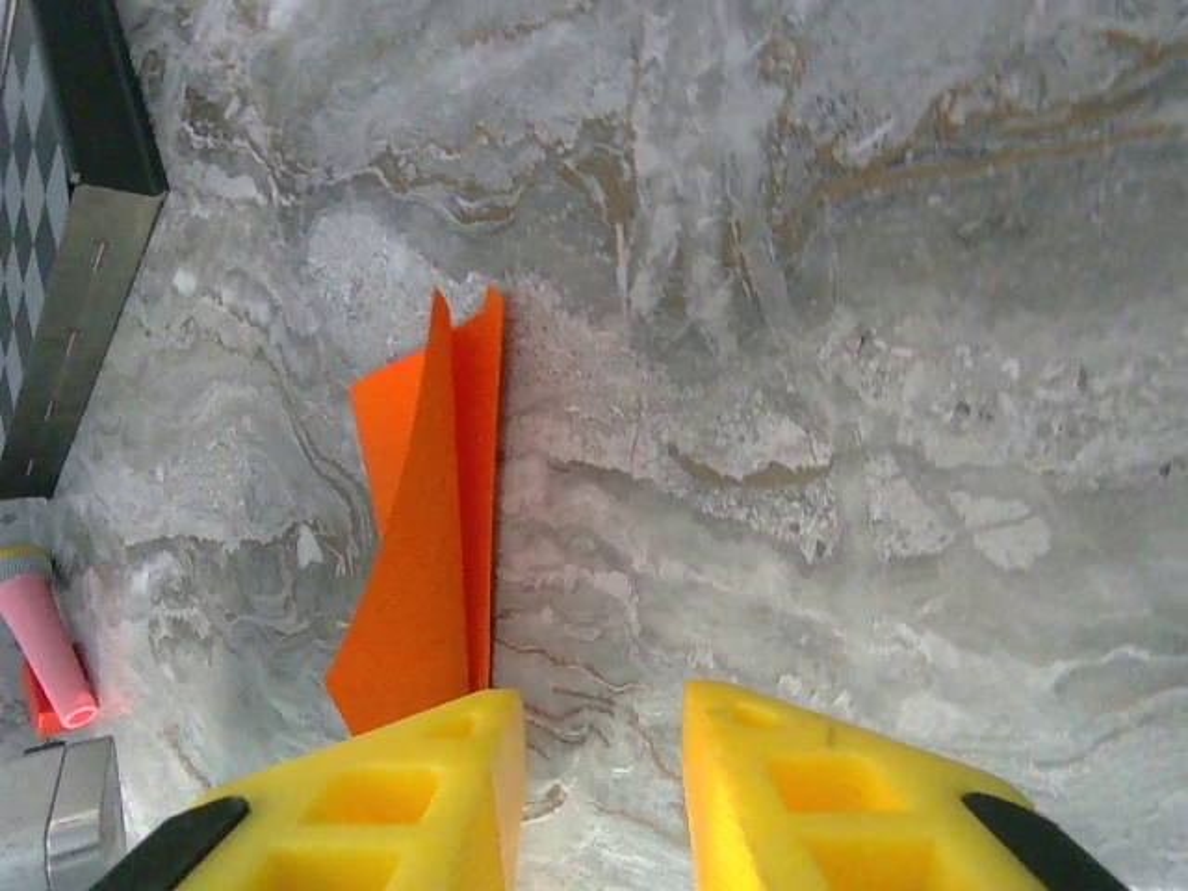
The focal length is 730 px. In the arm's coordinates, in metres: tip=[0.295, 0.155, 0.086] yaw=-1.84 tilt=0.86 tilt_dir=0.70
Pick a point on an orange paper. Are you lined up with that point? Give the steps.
Orange paper: pixel (414, 654)
Going straight down, the gripper lands at: (848, 619)
Error right in the image ~ -0.108 m
Error up in the image ~ -0.021 m
Image right, in the arm's axes = (cos(yaw), sin(yaw)) = (cos(-1.84), sin(-1.84)) = (-0.266, -0.964)
Image up, in the arm's axes = (-sin(yaw), cos(yaw)) = (0.964, -0.266)
Move = error right * image right + error up * image up = -0.108 * (-0.266, -0.964) + (-0.021) * (0.964, -0.266) = (0.008, 0.110) m
Goal = tip + move = (0.295, 0.155) + (0.008, 0.110) = (0.303, 0.265) m
Distance to move = sqrt(0.008**2 + 0.110**2) = 0.110 m
Lined up (within 0.02 m)? 0.110 >= 0.02, so no
